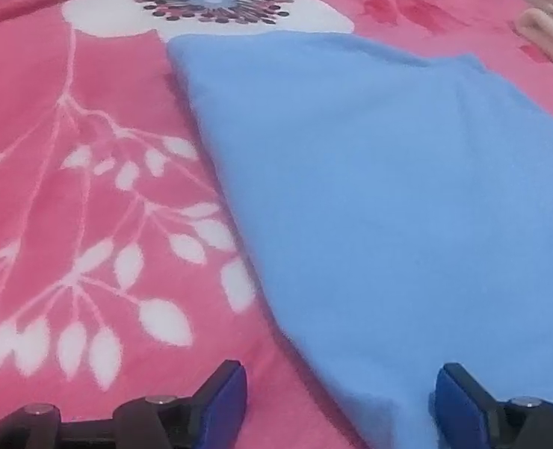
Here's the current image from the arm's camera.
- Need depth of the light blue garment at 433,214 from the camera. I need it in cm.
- The depth is 22.4 cm.
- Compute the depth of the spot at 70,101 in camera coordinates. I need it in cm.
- It's about 28.7 cm away.
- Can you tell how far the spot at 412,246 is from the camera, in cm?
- 20.9 cm from the camera.
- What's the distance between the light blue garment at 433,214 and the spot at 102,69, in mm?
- Approximately 220 mm.
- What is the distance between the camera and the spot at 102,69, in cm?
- The spot at 102,69 sits about 32.3 cm away.
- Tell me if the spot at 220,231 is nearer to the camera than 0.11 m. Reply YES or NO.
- NO
